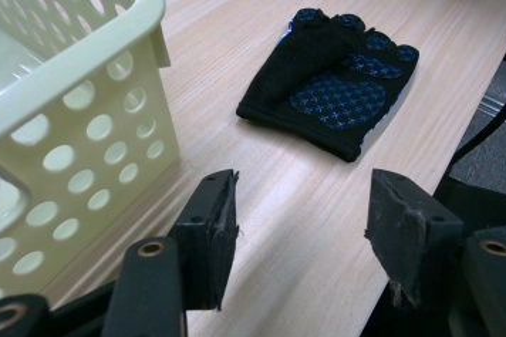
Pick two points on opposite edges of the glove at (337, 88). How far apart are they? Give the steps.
Physical span ~ 7.4 cm
Edges: (274, 53), (384, 114)
Apparent span = sqrt((384 - 274)**2 + (114 - 53)**2) = 126 px
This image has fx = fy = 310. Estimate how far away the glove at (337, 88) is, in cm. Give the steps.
Distance = focal length * physical span / apparent span = 310 * 7.4 / 126 = 18.2 cm
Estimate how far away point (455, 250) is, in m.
0.070
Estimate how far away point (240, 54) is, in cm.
20.2
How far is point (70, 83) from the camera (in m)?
0.071
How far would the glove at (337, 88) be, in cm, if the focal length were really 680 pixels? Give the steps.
Distance = focal length * physical span / apparent span = 680 * 7.4 / 126 = 39.9 cm
